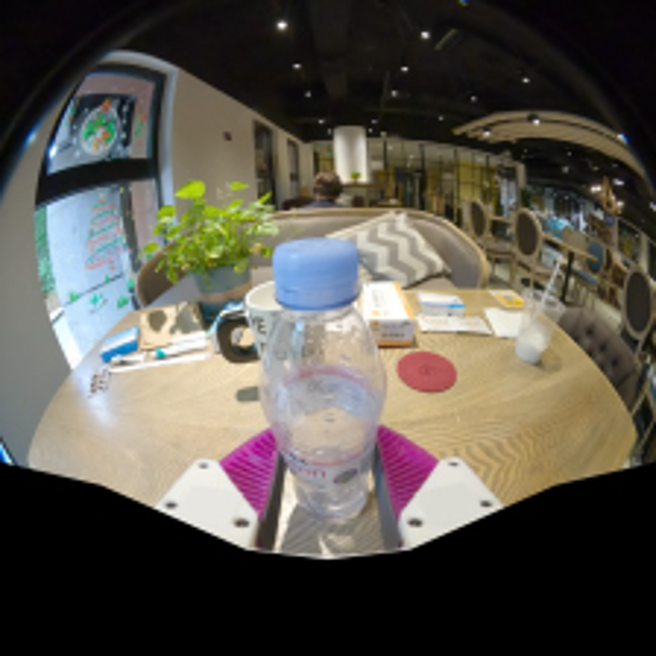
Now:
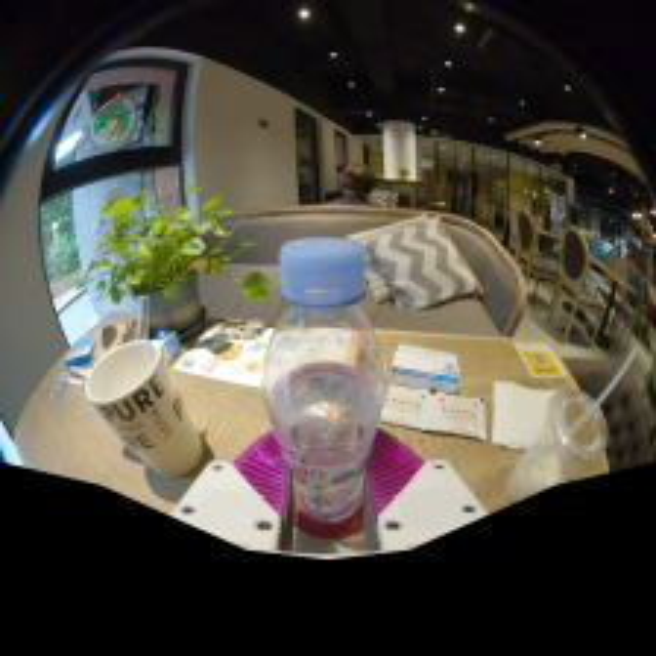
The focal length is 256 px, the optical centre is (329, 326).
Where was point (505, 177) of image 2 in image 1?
[453, 170]
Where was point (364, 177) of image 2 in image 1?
[334, 182]
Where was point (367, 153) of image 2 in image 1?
[317, 159]
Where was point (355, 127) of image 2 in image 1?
[305, 135]
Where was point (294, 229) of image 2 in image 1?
[277, 234]
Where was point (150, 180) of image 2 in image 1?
[130, 193]
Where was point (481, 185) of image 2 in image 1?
[429, 180]
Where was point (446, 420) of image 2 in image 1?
[465, 327]
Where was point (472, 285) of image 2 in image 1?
[441, 266]
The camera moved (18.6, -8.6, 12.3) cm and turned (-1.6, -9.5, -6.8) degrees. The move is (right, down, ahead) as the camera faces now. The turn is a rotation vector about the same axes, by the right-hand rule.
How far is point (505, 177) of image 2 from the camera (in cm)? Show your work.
In image 1: (453, 170)
Lens distortion: too large to triangulate
Depth ≈ 398.2 cm
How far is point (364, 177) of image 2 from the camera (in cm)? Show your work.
In image 1: (334, 182)
Lens distortion: too large to triangulate
Depth ≈ 135.1 cm
